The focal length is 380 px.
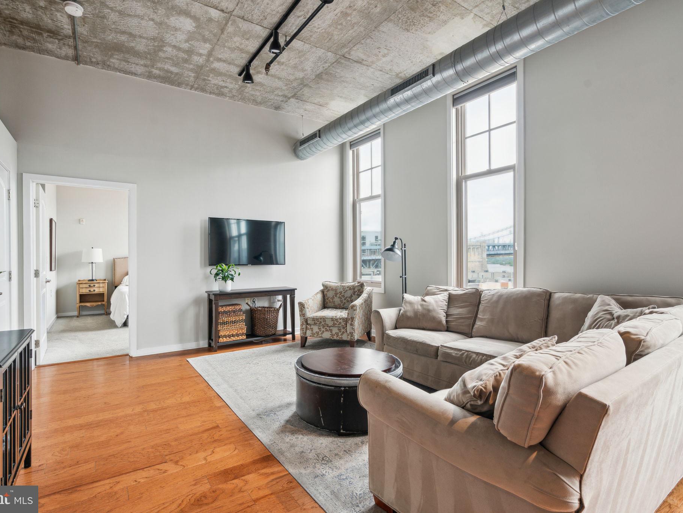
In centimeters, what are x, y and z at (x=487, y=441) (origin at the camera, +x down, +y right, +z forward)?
(60, 47, 123)

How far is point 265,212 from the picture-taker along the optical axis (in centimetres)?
557

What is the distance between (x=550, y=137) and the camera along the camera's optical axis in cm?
351

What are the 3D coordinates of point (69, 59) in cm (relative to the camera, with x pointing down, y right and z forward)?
(-216, -299, 414)

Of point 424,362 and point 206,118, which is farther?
point 206,118

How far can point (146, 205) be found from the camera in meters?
4.64

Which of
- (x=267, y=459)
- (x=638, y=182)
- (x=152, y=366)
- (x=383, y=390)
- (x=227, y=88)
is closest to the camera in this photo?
(x=383, y=390)

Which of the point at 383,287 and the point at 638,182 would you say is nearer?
the point at 638,182

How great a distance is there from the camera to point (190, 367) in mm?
4095

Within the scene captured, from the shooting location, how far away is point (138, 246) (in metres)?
4.59

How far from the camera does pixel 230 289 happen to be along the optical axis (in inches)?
199

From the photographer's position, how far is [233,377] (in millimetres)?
3700

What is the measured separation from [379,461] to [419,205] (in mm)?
3593

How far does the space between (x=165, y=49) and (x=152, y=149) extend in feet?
4.18

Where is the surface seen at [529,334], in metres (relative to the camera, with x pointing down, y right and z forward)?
(0.65, 1.56, 3.16)

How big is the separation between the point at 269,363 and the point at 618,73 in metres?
4.16

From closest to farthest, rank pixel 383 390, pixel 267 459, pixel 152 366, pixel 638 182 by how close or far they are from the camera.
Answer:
1. pixel 383 390
2. pixel 267 459
3. pixel 638 182
4. pixel 152 366

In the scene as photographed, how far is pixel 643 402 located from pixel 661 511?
0.97m

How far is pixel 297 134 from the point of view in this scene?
19.3ft

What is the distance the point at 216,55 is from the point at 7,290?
308cm

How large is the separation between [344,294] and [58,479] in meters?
3.68

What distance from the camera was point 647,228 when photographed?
2918 mm

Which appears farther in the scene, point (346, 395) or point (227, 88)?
point (227, 88)
